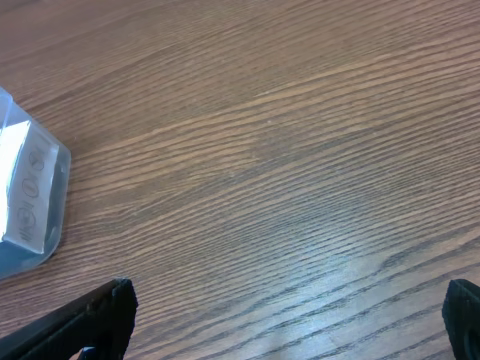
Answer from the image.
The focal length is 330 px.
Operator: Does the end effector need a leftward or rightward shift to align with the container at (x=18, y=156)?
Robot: left
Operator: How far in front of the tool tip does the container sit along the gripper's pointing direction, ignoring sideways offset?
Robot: 143 millimetres
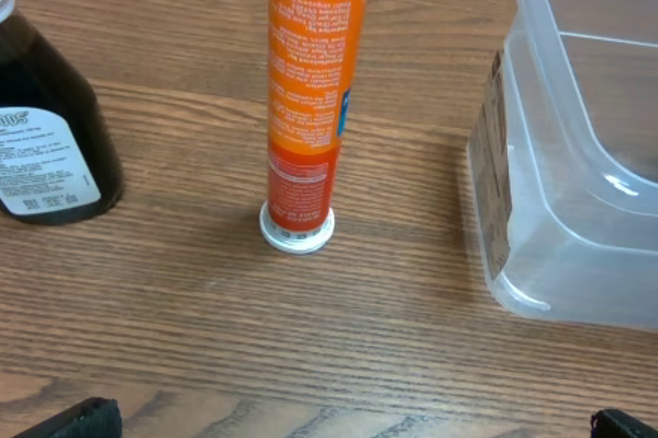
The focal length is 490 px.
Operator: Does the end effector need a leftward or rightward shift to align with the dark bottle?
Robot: left
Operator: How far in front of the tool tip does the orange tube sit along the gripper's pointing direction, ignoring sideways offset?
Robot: 69 millimetres
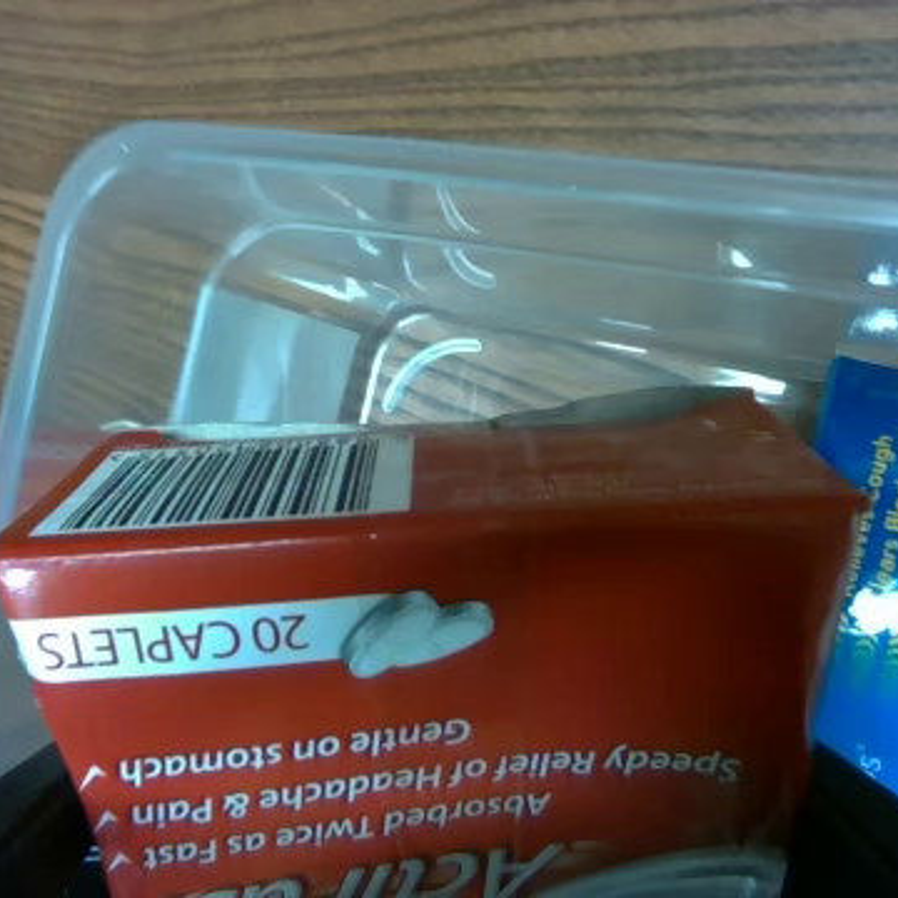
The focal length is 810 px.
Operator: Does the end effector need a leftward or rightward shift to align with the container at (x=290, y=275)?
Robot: left
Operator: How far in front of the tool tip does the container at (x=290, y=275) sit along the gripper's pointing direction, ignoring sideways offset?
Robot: 167 millimetres
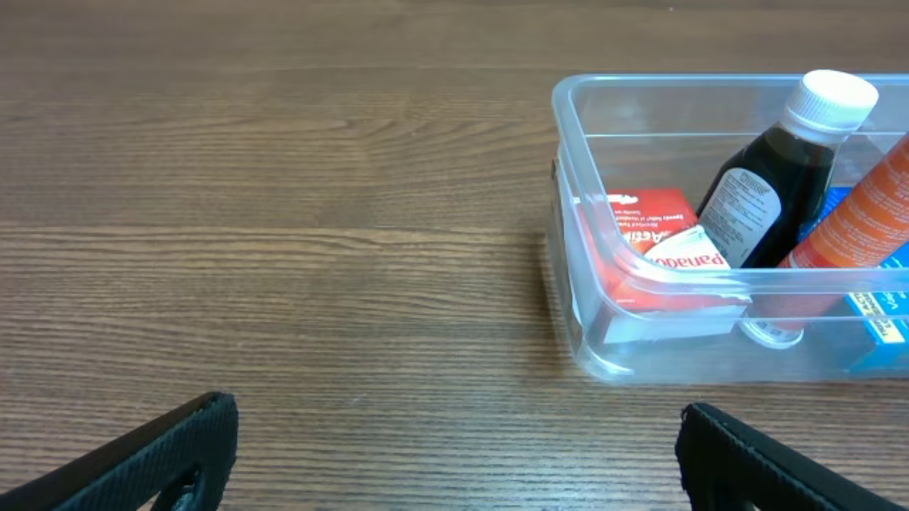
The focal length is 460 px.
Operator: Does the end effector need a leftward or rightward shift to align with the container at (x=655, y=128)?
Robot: right
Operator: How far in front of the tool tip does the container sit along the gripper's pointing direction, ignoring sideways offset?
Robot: 190 millimetres
